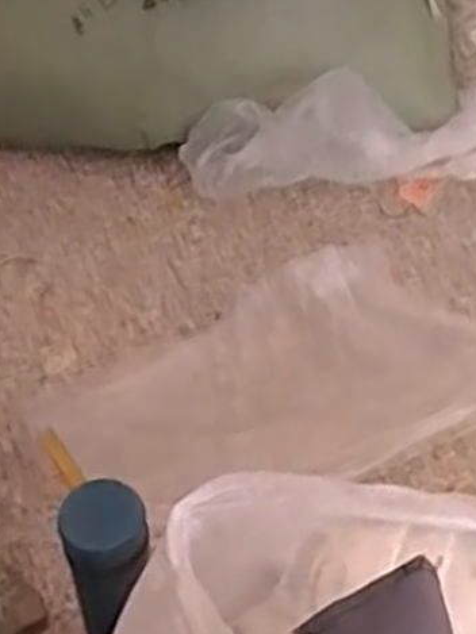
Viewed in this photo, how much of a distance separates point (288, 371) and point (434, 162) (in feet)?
1.216

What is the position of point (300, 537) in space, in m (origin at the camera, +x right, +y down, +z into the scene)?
(0.034, 0.120, 0.546)

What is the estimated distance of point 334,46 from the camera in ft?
3.987

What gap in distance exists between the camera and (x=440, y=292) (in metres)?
1.146

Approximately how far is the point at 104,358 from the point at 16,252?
0.213 meters

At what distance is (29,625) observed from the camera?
74.7cm

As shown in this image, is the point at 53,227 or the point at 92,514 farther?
the point at 53,227

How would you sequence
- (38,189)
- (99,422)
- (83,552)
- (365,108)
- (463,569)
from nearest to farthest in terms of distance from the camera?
(463,569) → (83,552) → (99,422) → (365,108) → (38,189)

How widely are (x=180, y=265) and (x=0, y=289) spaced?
0.716 feet

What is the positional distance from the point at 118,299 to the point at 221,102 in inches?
10.98

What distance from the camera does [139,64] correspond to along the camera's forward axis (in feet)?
3.923

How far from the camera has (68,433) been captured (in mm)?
984

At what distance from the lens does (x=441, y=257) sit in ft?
3.918

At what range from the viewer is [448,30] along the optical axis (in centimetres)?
127.8

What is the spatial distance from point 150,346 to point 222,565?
53.7cm

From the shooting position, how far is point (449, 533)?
0.551 m

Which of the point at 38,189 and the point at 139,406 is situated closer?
the point at 139,406

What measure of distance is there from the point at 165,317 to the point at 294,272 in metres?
0.164

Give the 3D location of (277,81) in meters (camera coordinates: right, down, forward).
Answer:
(0.050, -0.296, 1.234)

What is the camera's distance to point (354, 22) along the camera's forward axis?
3.947ft

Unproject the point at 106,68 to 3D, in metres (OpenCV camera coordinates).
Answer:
(-0.163, -0.308, 1.207)

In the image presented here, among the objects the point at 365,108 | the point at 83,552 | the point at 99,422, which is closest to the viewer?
the point at 83,552
